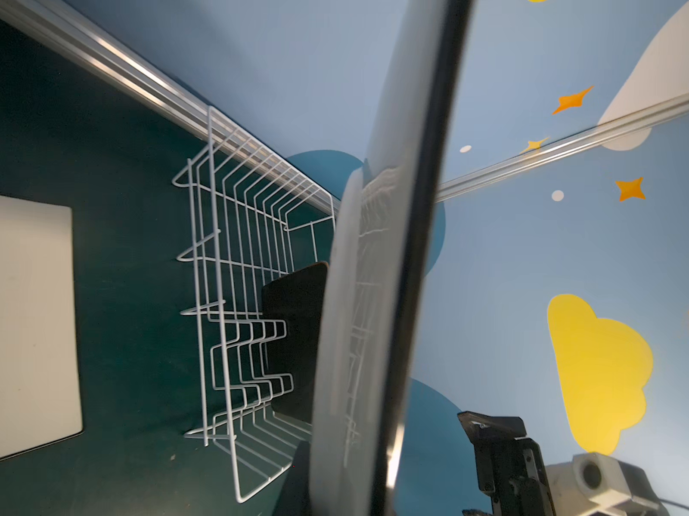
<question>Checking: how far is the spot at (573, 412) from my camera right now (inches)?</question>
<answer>Around 27.8 inches.</answer>
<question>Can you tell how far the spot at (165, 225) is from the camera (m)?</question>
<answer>Around 0.398 meters.</answer>
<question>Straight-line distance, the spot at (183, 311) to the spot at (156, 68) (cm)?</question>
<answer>Around 29.1 centimeters.</answer>
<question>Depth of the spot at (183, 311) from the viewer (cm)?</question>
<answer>Around 38.7 centimeters.</answer>
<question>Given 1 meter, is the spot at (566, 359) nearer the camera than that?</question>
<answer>Yes.</answer>
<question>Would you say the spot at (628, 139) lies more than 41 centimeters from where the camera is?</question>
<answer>Yes.</answer>
